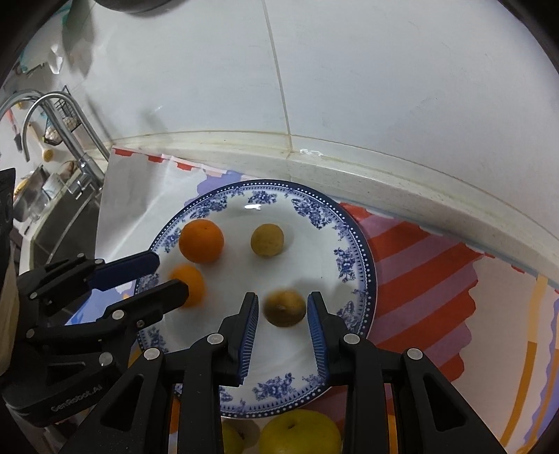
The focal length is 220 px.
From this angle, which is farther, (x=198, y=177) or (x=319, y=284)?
(x=198, y=177)

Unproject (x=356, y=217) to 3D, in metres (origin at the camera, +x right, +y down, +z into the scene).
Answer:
(0.066, -0.021, 0.186)

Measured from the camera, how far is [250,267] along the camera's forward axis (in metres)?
0.181

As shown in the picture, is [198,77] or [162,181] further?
[162,181]

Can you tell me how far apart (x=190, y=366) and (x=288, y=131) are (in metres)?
0.192

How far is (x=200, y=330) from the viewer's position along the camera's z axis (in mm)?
156

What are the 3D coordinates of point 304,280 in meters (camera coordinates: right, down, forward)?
(0.017, 0.032, 0.166)

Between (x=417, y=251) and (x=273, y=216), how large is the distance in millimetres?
137

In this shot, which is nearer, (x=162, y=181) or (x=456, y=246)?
(x=456, y=246)

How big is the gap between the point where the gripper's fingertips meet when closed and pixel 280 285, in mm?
39

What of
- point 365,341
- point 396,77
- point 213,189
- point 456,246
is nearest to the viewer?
point 365,341

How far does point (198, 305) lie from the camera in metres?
0.168

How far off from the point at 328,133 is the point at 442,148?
9.6 centimetres

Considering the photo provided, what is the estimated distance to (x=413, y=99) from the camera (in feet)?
0.334

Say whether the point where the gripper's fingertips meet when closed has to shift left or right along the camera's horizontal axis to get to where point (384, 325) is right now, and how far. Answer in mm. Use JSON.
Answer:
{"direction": "right", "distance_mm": 74}

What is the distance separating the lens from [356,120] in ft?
0.462

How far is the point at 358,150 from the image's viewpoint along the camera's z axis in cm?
16.3

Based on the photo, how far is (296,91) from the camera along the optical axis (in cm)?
14.2

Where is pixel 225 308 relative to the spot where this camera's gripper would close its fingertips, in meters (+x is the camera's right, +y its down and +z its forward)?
(-0.048, 0.019, 0.035)

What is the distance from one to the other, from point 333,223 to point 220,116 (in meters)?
0.164

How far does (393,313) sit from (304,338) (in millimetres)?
71

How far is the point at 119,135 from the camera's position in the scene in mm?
331

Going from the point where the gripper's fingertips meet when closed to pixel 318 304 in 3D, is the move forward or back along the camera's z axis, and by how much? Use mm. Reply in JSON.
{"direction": "back", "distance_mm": 26}

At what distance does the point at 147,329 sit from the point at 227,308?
8.0cm

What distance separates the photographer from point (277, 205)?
207 mm

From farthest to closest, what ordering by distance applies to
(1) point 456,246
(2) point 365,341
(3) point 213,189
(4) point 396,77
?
1. (3) point 213,189
2. (1) point 456,246
3. (4) point 396,77
4. (2) point 365,341

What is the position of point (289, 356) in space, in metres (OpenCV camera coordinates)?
(0.005, 0.080, 0.134)
